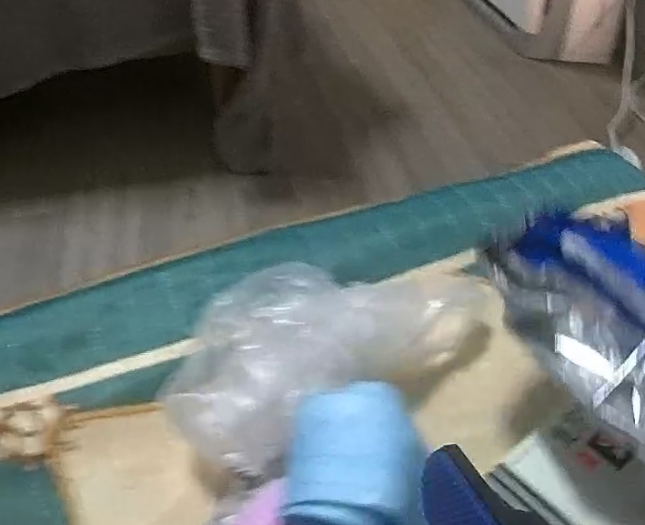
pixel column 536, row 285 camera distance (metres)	0.19
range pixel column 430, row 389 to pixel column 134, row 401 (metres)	0.13
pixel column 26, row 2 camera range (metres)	0.51
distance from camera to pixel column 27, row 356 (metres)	0.23
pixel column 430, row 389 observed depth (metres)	0.24
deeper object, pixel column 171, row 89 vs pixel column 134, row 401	pixel column 171, row 89
